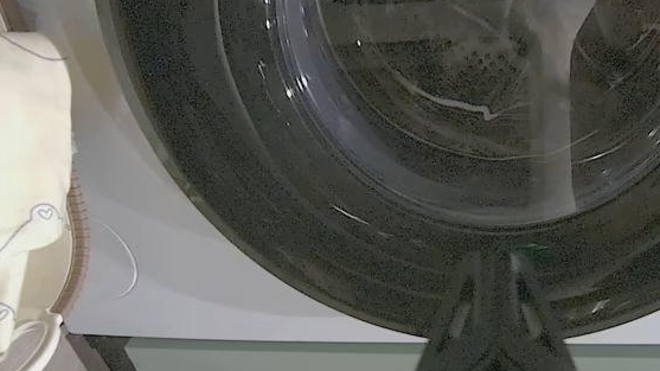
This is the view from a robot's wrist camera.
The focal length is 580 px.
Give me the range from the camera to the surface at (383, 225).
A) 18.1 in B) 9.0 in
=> A) 18.1 in
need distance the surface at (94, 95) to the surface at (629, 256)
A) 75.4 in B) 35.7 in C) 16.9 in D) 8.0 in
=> C) 16.9 in
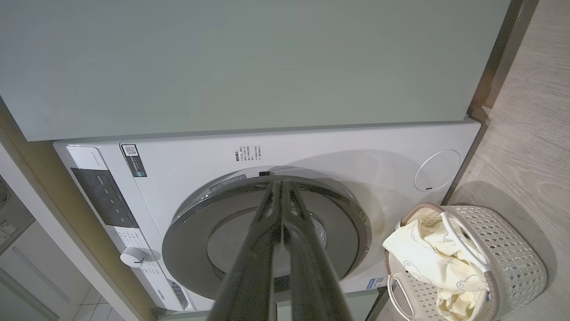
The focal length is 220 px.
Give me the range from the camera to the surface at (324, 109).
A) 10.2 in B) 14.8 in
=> B) 14.8 in
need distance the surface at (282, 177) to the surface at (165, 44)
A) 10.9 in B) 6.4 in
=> A) 10.9 in
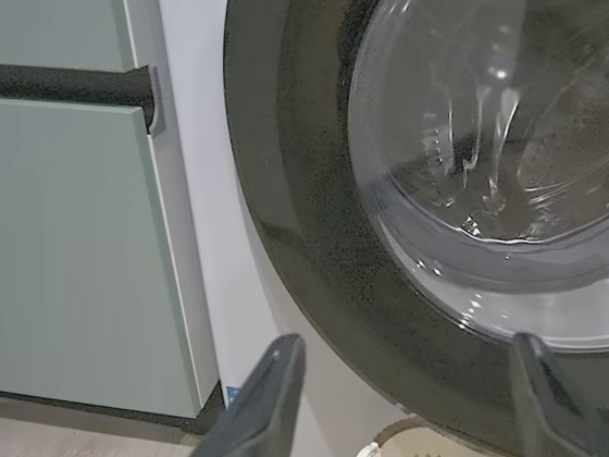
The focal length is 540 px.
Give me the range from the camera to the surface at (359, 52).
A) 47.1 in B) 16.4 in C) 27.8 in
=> B) 16.4 in
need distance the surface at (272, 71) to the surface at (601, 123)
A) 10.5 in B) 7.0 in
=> A) 10.5 in
